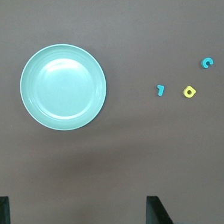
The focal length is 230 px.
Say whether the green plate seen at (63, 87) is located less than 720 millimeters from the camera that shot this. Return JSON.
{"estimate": true}
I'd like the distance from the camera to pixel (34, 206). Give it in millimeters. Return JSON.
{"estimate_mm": 590}
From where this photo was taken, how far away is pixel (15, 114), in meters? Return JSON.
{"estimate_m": 0.548}
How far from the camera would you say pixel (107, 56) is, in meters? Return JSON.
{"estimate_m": 0.548}
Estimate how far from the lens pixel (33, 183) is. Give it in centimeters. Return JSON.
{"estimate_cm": 58.0}
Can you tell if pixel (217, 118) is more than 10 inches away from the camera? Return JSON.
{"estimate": true}
